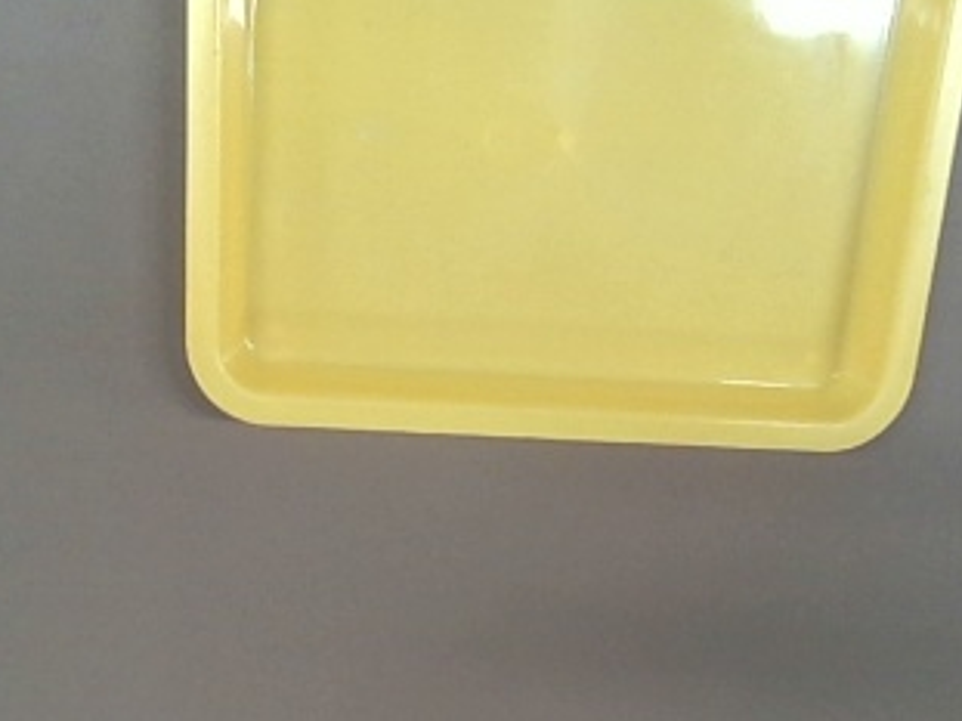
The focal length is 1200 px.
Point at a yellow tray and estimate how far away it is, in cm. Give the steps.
Pixel: (589, 112)
Edge pixels: (187, 96), (953, 145)
Size in the image = √((953 − 187)² + (145 − 96)²) = 768 px
Actual size ≈ 33.5 cm
Distance from the camera = focal length × actual size / size in the image = 1200 × 33.5 / 768 = 52.3 cm
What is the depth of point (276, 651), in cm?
60.8
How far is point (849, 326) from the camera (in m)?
0.569
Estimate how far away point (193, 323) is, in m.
0.538
